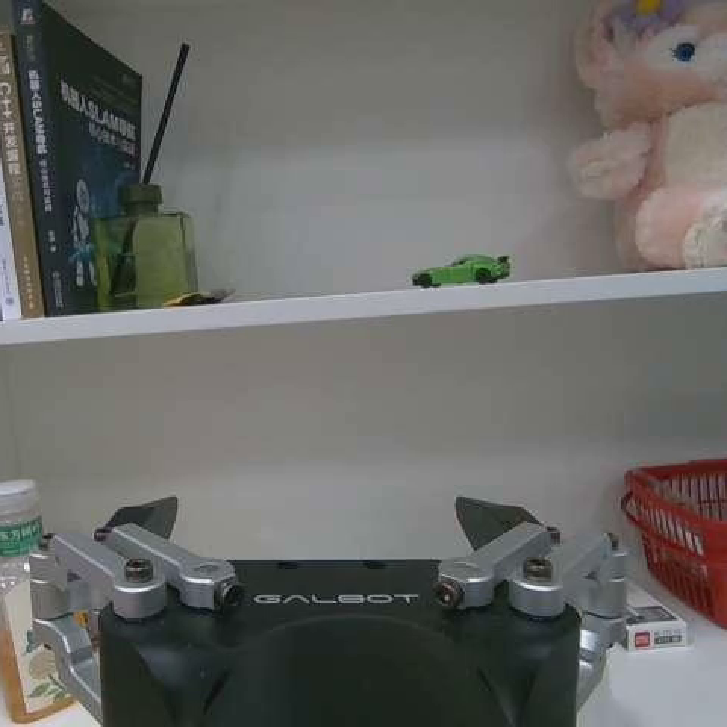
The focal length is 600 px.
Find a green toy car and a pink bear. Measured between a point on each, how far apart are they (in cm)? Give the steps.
Green toy car: pixel (462, 271), depth ≈ 49.7 cm
Pink bear: pixel (677, 127), depth ≈ 54.6 cm
Gap in the image plane ≈ 25.6 cm
Depth gap = 54.6 - 49.7 = 4.9 cm
Distance = sqrt(gap in the image plane^2 + depth gap^2) = sqrt(25.6^2 + 4.9^2) = 26.1 cm
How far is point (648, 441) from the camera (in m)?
0.705
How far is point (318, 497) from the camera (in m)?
0.723
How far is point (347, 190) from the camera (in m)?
0.673
